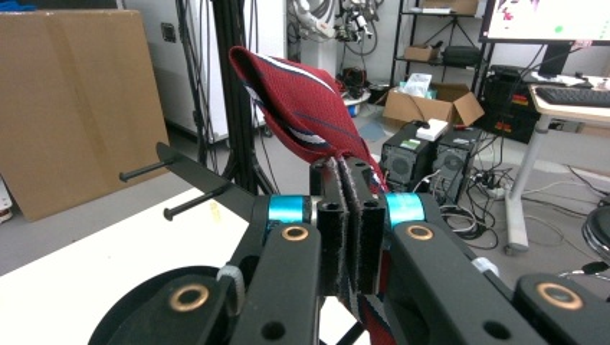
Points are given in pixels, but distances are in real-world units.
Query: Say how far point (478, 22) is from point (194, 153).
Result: Approx. 8.1 ft.
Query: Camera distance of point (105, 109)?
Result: Approx. 5.1 ft.
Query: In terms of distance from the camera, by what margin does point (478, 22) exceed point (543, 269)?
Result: Approx. 4.2 ft.
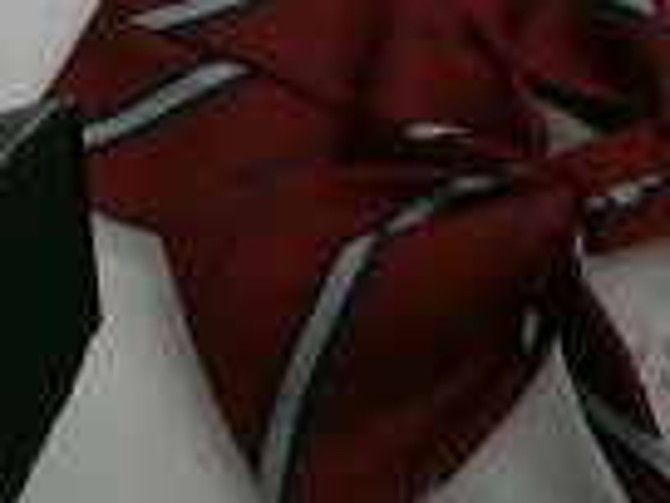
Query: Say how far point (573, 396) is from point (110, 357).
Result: Approx. 0.2 ft.
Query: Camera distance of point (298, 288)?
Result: Approx. 0.5 ft.
